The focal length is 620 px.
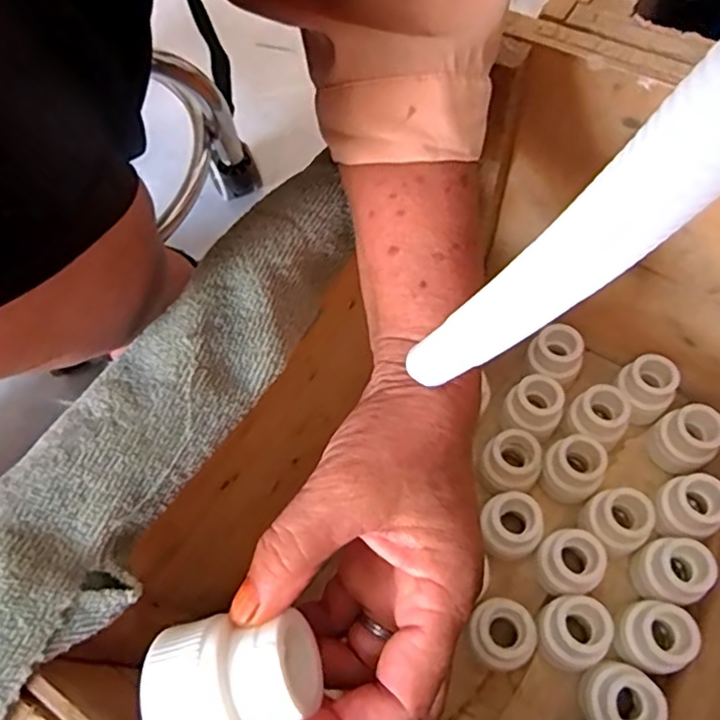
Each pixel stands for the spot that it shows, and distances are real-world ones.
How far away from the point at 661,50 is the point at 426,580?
0.990 feet

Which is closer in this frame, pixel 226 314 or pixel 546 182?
pixel 226 314

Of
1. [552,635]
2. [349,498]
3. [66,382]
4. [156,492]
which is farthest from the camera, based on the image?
[66,382]

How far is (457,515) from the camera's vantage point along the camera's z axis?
204 mm

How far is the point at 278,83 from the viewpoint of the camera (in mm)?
711

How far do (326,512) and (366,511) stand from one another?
0.013 m

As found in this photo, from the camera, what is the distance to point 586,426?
47.0cm

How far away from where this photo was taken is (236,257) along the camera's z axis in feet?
0.857

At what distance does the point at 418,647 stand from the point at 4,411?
1.615ft

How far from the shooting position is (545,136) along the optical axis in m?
0.383

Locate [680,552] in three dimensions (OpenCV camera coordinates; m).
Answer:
(0.215, 0.129, 0.419)

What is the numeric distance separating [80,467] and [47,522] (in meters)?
0.021

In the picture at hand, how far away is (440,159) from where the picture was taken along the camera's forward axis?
23.5 cm

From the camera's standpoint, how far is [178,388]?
232mm

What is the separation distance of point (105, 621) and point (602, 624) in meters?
0.308

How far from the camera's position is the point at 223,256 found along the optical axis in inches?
10.33

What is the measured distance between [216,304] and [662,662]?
348mm

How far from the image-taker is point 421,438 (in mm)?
206

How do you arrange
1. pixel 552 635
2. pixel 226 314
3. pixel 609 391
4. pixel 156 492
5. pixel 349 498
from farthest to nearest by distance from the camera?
pixel 609 391 > pixel 552 635 > pixel 226 314 > pixel 156 492 > pixel 349 498

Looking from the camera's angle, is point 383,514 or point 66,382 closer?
point 383,514

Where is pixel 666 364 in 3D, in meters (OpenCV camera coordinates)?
(0.234, 0.003, 0.475)

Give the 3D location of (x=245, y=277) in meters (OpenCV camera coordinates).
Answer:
(-0.048, -0.034, 0.259)
